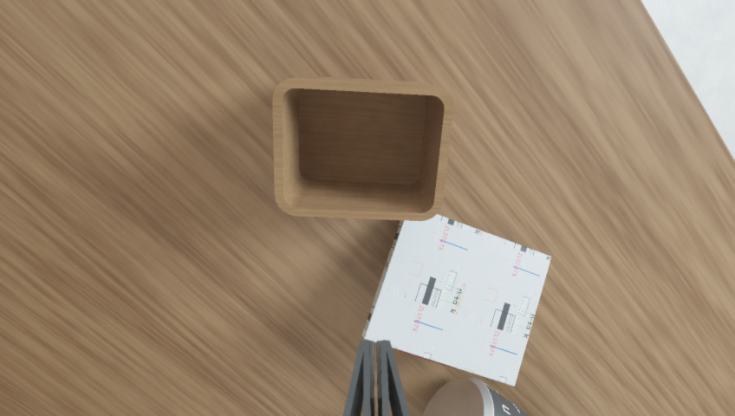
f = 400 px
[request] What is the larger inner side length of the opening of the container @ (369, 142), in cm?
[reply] 7.7
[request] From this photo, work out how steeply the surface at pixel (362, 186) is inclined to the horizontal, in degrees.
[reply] 90
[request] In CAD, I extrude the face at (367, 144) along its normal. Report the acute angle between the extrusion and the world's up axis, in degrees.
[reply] 0
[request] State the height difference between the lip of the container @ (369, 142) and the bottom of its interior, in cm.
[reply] 5.6
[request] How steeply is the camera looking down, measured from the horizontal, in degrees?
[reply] 71
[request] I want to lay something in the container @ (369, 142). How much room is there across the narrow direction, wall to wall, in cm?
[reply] 5.9
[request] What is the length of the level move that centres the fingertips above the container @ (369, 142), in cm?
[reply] 3.8
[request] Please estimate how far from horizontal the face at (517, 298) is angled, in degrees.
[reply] 24
